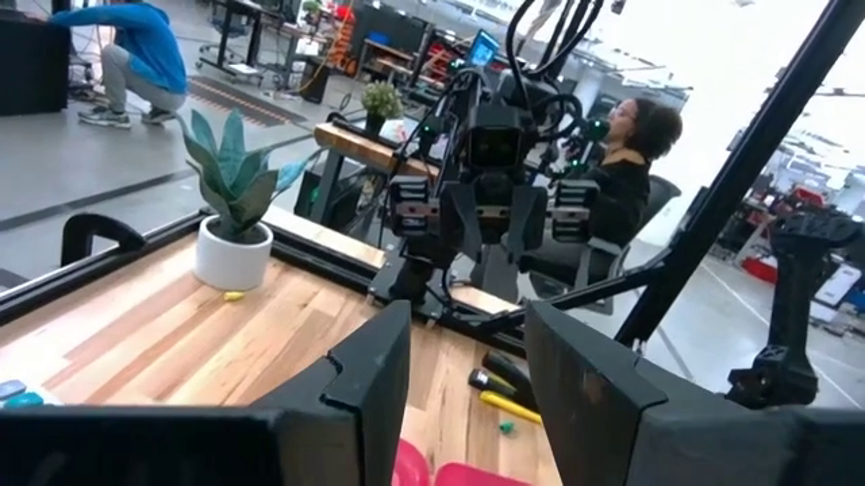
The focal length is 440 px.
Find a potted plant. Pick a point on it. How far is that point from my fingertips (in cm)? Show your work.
Where the fingertips would meet: pixel (475, 323), depth: about 11.0 cm
Potted plant: pixel (238, 182), depth: about 58.5 cm
Ahead = object depth - fingertip depth = 58.5 - 11.0 = 47.5 cm
Right of the fingertips: about -27.4 cm
Down from the fingertips: about -10.5 cm
Distance = sqrt(ahead^2 + right^2 + down^2) = sqrt(47.5^2 + (-27.4)^2 + (-10.5)^2) = 55.8 cm
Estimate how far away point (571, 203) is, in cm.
39.7
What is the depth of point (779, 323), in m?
0.737
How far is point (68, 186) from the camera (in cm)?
229.6
